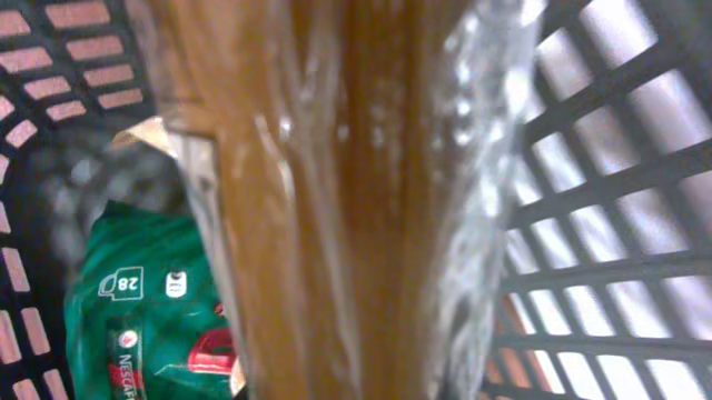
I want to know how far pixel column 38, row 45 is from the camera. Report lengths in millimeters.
Around 188 mm
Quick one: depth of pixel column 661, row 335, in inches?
Around 5.9 in
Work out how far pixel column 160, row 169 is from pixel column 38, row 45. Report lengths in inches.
Around 3.9 in
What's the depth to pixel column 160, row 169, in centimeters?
Around 26.2 cm
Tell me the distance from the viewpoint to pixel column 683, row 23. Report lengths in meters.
Around 0.113 m
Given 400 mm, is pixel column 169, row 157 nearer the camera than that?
Yes
